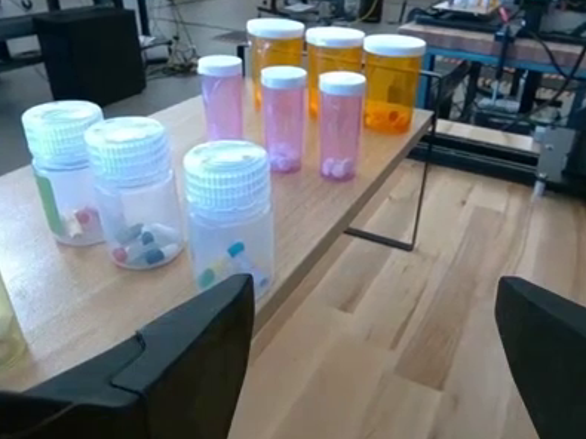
The camera depth at pixel (224,79) is 299 millimetres.
Seen from the camera, pixel (433,31) lies further off than pixel (469,241) by about 1072 millimetres.
Measured from the camera, the closer of pixel (80,122) and pixel (205,91) is pixel (80,122).
The image puts pixel (321,383) at a depth of 344 millimetres.
